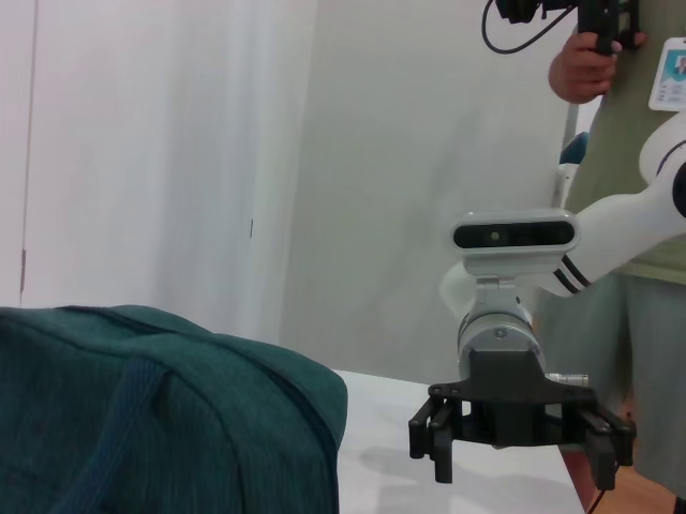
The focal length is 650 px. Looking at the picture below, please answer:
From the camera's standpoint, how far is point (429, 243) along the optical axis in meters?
1.732

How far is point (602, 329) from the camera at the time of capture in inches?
41.47

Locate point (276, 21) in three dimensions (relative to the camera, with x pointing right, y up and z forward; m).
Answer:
(-0.124, 0.491, 1.352)

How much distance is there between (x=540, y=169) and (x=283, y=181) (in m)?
0.673

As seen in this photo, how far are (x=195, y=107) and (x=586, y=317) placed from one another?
0.709 metres

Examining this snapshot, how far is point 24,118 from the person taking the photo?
63.8 cm

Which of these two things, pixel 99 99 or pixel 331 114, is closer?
pixel 99 99

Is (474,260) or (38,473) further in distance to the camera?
(474,260)

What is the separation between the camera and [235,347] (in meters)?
0.267

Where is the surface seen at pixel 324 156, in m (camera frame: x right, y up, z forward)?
(-0.032, 0.272, 1.713)

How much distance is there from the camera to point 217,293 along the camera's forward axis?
123.0 centimetres

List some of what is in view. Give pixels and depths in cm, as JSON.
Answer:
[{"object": "bag", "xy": [161, 419], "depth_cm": 21.9}, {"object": "person", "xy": [631, 162], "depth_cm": 90.1}]

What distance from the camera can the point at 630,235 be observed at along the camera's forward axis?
47.8 cm

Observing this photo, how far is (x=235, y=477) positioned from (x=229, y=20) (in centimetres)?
102.5

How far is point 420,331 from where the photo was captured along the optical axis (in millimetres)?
1754

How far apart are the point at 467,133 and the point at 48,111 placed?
1225 millimetres

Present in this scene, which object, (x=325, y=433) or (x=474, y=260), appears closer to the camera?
(x=325, y=433)

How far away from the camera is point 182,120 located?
0.981 m
